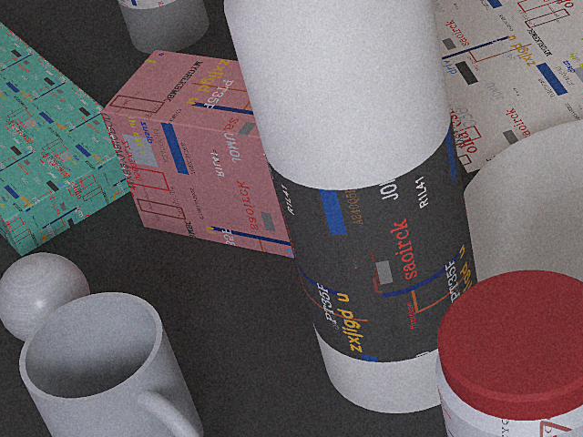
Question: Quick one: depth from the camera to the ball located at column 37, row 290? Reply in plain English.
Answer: 735 mm or so.

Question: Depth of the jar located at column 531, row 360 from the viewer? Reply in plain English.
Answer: Maybe 500 mm.

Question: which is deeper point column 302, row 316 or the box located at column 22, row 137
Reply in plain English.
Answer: The box located at column 22, row 137 sits farther back.

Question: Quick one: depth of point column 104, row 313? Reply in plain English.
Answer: The depth is 678 mm.

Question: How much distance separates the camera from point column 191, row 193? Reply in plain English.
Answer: Around 784 mm.

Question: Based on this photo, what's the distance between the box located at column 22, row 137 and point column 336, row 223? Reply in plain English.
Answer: Best guess: 350 mm.

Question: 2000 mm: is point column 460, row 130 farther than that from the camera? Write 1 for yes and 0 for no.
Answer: 0

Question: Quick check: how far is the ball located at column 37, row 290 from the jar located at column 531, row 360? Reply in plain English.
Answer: 330 mm or so.

